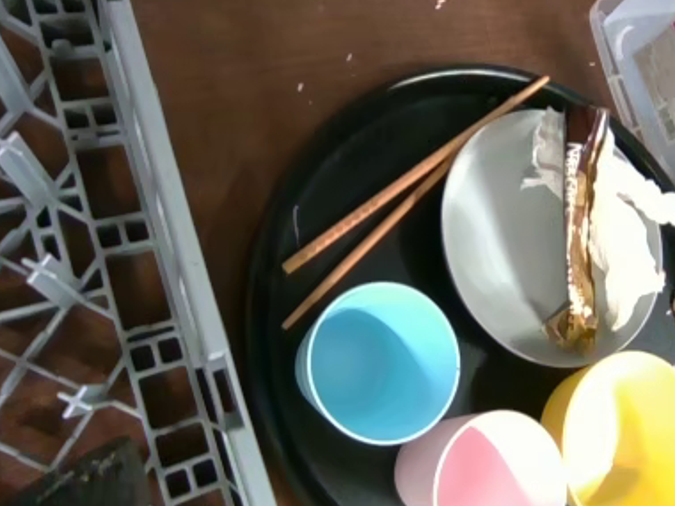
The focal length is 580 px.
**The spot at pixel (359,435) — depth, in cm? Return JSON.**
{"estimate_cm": 26.5}

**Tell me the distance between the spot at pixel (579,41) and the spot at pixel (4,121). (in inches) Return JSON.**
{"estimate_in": 16.4}

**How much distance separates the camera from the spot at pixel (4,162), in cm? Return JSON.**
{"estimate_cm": 25.9}

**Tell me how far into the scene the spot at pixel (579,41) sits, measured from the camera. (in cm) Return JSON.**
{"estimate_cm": 46.9}

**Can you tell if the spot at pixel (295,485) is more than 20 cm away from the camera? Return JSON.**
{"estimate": true}

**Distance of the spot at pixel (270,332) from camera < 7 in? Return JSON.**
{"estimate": false}

